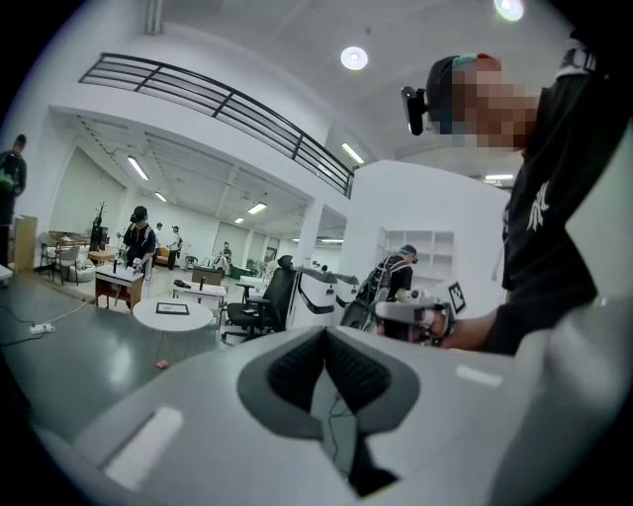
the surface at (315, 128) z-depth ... 3.00 meters
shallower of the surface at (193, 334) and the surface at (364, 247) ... The surface at (193, 334)
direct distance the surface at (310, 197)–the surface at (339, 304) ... 2.01 meters
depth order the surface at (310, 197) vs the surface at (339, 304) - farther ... The surface at (310, 197)
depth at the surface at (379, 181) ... 2.91 meters
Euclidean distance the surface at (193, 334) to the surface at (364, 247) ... 3.05 meters
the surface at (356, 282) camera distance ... 2.48 meters
